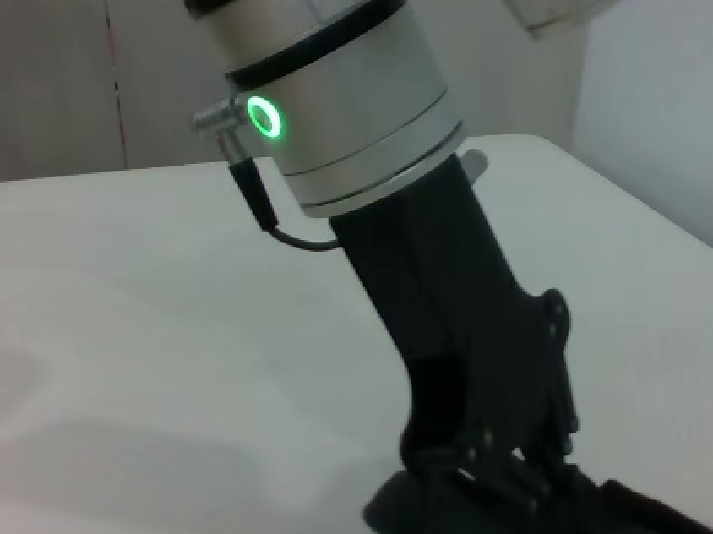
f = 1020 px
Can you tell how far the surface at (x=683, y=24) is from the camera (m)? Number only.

0.743

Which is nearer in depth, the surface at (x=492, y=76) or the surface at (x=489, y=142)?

surface at (x=489, y=142)

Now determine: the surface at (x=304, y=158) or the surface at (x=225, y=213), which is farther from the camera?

surface at (x=225, y=213)

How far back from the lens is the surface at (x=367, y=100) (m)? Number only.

0.295

